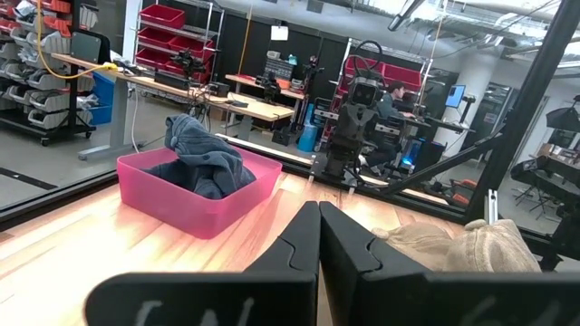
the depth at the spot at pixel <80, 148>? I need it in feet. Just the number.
8.8
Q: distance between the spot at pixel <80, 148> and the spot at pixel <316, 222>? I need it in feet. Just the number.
10.7
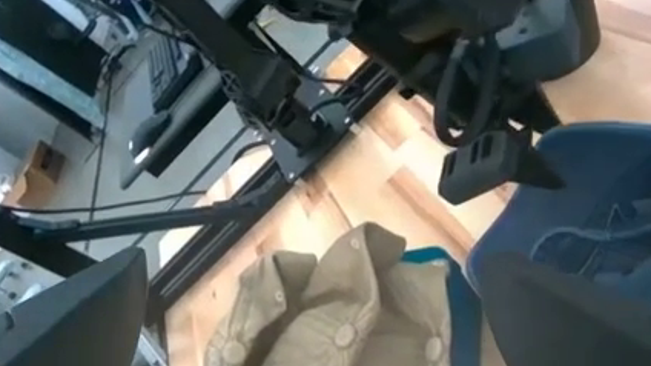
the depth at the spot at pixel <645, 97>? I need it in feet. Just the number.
1.5
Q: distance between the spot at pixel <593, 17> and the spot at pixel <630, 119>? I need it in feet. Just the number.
0.3
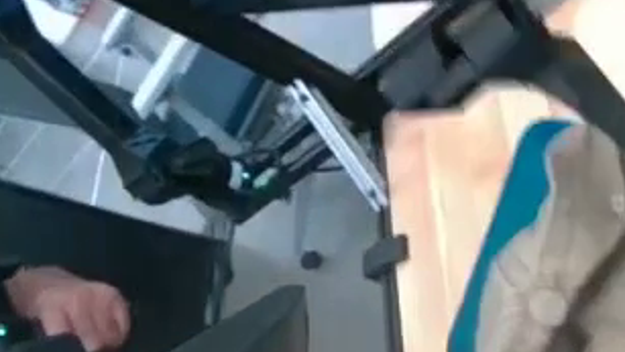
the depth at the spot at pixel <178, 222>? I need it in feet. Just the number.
9.4
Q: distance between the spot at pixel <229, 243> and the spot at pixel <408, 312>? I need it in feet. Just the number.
7.6
